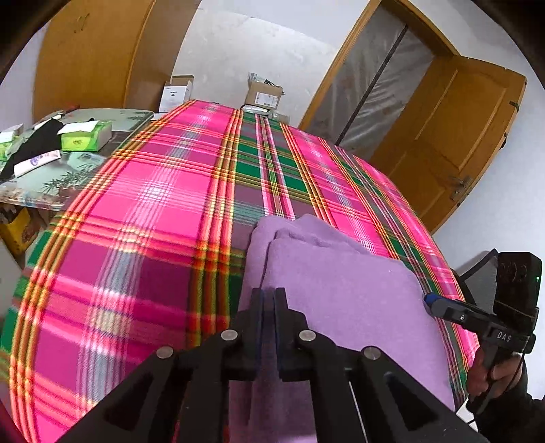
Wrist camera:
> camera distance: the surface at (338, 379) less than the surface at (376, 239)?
Yes.
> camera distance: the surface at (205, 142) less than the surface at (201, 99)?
Yes.
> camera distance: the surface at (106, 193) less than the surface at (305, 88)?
Yes.
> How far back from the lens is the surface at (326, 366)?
About 6.0 centimeters.
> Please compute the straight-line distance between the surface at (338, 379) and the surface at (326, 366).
About 0.7 centimeters.
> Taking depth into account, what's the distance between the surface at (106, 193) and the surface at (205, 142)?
About 19.3 centimeters.
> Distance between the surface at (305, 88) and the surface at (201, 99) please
About 68.6 centimeters.
